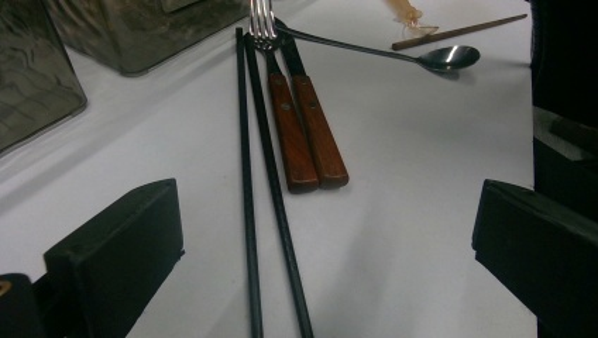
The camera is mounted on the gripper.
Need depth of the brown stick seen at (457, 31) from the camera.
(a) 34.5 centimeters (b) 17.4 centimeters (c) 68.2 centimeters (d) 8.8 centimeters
(a) 34.5 centimeters
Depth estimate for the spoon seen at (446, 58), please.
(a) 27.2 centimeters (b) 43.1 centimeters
(a) 27.2 centimeters
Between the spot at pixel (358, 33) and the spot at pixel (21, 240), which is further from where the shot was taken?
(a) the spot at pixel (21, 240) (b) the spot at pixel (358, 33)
(b) the spot at pixel (358, 33)
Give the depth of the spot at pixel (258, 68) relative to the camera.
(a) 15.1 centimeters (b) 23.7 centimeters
(b) 23.7 centimeters
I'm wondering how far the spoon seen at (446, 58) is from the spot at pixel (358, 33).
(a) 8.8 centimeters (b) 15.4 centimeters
(a) 8.8 centimeters
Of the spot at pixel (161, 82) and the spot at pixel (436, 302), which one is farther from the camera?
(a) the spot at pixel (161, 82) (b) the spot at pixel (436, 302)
(a) the spot at pixel (161, 82)
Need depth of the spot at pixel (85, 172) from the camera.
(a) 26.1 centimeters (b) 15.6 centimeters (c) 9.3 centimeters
(b) 15.6 centimeters
